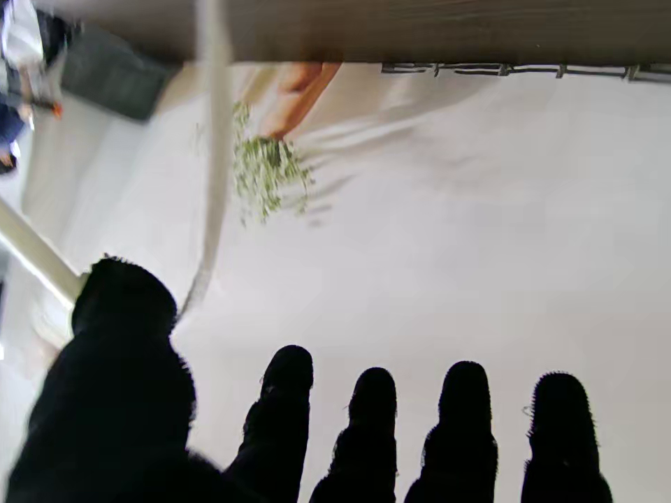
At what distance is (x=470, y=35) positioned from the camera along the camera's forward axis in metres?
0.320

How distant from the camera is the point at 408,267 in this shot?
339 mm

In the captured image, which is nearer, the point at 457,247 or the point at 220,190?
the point at 457,247

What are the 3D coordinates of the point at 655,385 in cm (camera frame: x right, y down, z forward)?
(20.5, 8.5, 22.8)

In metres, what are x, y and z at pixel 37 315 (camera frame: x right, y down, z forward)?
(-0.515, 0.111, 0.674)

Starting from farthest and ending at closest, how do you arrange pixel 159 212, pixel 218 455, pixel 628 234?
pixel 159 212, pixel 218 455, pixel 628 234

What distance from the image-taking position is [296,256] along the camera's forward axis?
0.409 meters

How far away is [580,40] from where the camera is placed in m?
0.277

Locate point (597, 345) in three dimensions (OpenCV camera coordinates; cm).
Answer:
(18.1, 6.5, 25.1)

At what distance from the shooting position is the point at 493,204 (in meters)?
0.312

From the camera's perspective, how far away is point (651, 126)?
0.864 ft

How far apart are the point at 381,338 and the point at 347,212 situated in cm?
13.1

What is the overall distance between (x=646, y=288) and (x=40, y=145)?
103.9cm

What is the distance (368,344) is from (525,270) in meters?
0.147

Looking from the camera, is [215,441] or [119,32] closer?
[215,441]

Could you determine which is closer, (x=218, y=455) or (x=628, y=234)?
(x=628, y=234)

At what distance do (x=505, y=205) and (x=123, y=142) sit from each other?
65.1 cm

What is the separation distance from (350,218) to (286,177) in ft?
0.337

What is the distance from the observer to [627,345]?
9.51 inches

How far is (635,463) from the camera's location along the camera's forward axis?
0.224m

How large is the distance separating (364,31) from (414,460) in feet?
1.284

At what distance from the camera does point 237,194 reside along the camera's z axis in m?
0.480

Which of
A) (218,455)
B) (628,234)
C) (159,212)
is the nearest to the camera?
(628,234)
